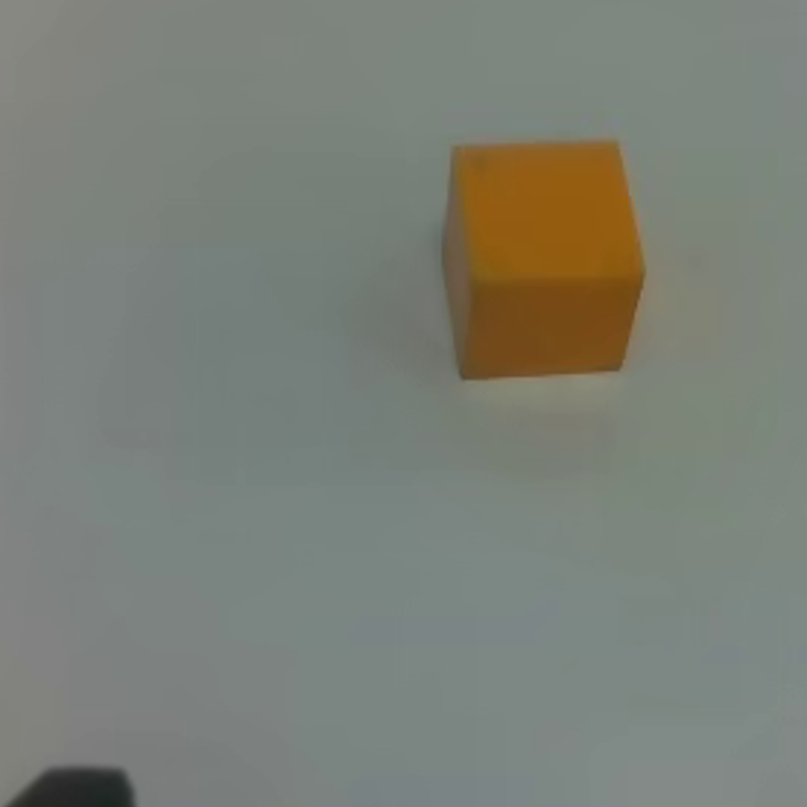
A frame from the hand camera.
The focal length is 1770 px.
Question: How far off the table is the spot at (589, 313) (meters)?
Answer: around 0.025 metres

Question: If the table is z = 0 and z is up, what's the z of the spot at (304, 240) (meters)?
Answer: around 0.000 metres

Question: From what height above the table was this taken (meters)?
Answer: around 0.348 metres

